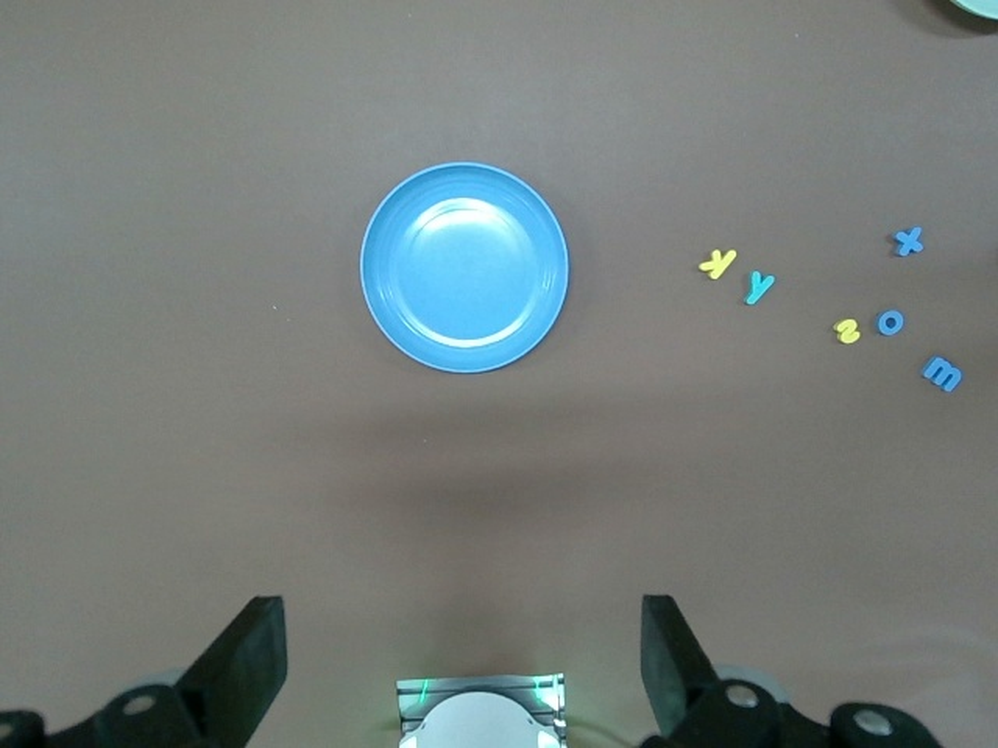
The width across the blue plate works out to 20.0 cm.
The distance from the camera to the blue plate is 58.9 cm.
